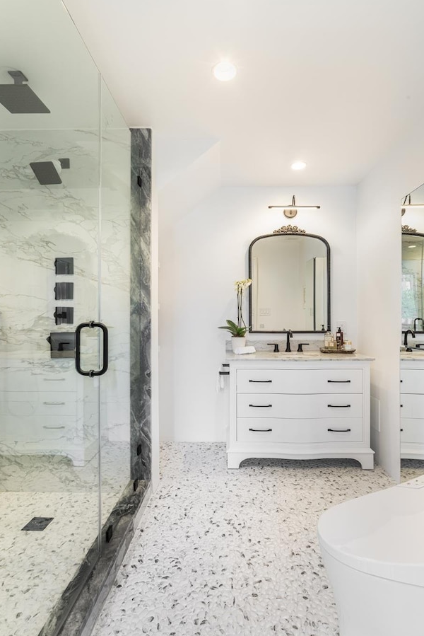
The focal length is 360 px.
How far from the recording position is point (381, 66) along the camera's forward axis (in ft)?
5.78

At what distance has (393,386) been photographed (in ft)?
8.52

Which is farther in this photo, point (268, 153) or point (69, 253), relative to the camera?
point (268, 153)

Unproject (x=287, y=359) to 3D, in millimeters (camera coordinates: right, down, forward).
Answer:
(566, 315, 2717)

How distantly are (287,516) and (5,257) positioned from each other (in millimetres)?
1974

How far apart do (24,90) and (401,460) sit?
284 centimetres

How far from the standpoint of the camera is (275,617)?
1.39 metres

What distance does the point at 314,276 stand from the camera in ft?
10.8

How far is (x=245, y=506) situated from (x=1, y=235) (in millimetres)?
1955

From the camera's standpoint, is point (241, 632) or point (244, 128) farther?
point (244, 128)

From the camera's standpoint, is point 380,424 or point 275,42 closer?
point 275,42

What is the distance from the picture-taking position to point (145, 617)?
139 cm

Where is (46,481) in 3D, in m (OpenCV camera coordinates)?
(-0.65, 0.64, 1.40)

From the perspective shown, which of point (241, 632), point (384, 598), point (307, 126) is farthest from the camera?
point (307, 126)

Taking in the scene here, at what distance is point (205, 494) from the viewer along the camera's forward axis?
92.6 inches

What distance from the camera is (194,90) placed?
1.96 meters

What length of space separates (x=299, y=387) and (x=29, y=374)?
1.97 metres

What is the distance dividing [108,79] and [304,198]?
2.02 meters

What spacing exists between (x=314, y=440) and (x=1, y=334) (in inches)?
89.9

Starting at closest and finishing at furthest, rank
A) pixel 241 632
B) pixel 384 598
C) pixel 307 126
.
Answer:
1. pixel 384 598
2. pixel 241 632
3. pixel 307 126

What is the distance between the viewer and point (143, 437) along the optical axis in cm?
232

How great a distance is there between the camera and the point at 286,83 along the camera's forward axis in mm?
1898

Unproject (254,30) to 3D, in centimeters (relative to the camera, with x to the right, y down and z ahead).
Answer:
(18, -121, 154)
